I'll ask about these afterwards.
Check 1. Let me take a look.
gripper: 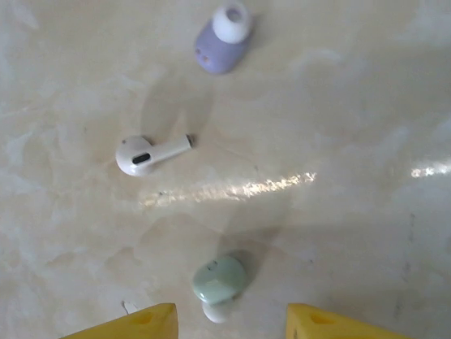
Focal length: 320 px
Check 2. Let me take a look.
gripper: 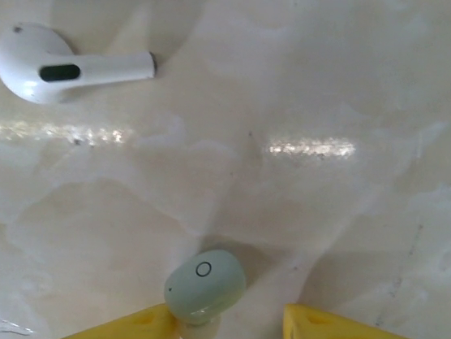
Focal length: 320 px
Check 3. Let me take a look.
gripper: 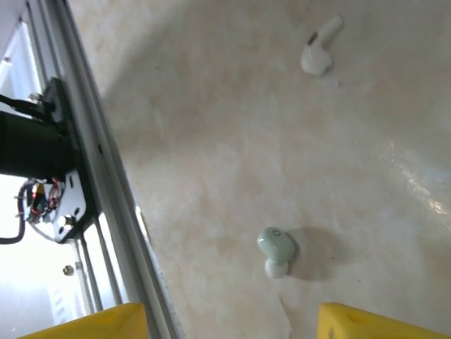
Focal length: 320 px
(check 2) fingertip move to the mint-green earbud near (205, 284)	left: 1 centimetre; up: 2 centimetres; back: 1 centimetre
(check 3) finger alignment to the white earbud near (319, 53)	right: 5 centimetres; up: 7 centimetres
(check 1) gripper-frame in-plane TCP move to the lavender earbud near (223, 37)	left: 0 centimetres; up: 7 centimetres
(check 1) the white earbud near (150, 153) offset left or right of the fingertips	left: 3 centimetres
